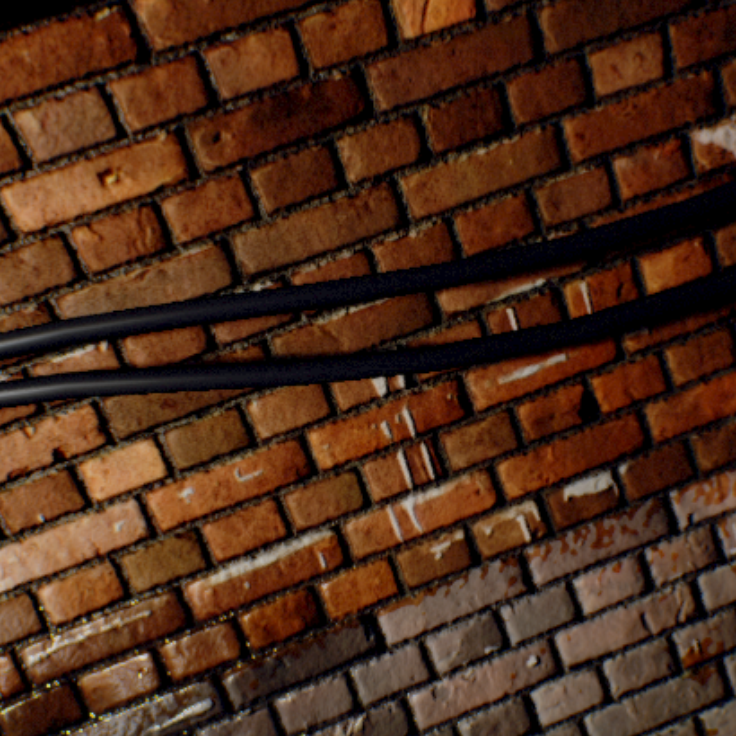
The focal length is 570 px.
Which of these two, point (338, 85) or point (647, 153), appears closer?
point (338, 85)

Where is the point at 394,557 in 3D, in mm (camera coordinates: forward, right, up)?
(1090, 52, -364)

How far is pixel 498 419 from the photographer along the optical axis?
1085 millimetres

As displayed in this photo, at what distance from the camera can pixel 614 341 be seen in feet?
3.57

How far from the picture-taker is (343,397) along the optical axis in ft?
3.49

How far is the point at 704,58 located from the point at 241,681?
1.44m

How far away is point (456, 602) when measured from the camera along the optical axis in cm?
110

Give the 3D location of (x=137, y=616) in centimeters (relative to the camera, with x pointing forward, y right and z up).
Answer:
(107, -42, -46)

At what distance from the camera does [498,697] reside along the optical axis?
3.66 feet

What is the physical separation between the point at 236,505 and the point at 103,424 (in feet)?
0.90

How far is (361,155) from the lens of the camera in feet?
3.30

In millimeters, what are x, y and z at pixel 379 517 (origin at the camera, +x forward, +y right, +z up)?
(1084, 24, -286)

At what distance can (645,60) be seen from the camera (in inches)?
40.3

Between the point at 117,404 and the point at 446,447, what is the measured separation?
1.97 feet

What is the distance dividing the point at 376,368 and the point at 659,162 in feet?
2.16

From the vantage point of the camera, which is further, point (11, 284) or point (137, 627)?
point (137, 627)

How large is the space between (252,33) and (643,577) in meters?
1.22

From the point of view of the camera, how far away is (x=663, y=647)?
44.4 inches

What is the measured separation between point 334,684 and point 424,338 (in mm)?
689

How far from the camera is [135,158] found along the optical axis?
0.97 metres
